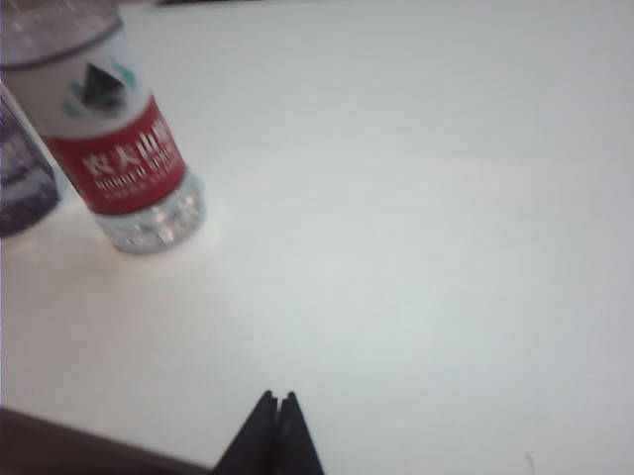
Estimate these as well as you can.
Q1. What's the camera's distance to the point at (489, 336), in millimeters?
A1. roughly 205 millimeters

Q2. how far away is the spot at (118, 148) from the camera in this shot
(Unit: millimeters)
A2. roughly 227 millimeters

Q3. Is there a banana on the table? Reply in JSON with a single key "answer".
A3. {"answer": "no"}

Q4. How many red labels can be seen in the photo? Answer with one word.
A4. One

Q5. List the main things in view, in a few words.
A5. Water bottle, dark object beside it, white tabletop, black gripper tip

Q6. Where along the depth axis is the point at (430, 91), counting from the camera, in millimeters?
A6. roughly 368 millimeters

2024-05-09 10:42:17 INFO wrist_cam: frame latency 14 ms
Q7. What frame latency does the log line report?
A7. The log line reports a frame latency of 14 ms.

